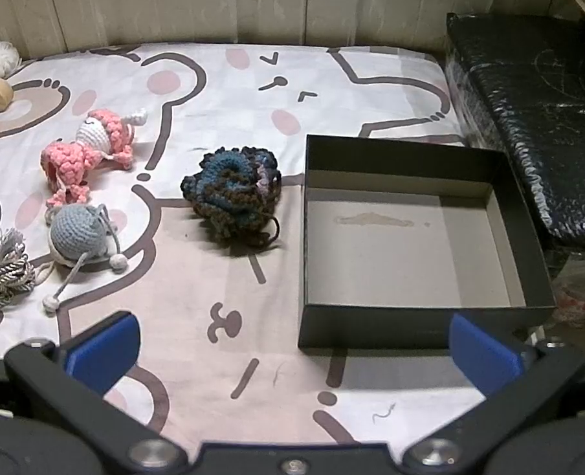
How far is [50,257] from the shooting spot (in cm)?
39.9

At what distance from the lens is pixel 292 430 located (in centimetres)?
33.1

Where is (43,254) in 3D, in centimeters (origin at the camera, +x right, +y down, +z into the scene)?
(-22.9, 1.9, 40.0)

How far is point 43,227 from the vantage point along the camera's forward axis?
1.369 feet

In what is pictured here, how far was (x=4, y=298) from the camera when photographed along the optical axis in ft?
1.225

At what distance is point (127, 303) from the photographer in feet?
1.264

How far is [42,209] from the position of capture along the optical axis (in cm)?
42.8

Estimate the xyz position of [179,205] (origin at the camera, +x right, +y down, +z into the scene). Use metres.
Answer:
(-0.110, -0.031, 0.460)

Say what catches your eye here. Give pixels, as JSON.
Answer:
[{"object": "pink crochet doll", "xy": [88, 152]}, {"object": "grey crochet ball", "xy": [79, 233]}, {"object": "open black box", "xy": [425, 333]}, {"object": "cartoon-print cloth", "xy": [224, 265]}, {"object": "black wrapped case", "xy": [574, 129]}]

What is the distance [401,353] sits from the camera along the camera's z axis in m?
0.370

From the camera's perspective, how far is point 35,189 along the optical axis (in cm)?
44.3
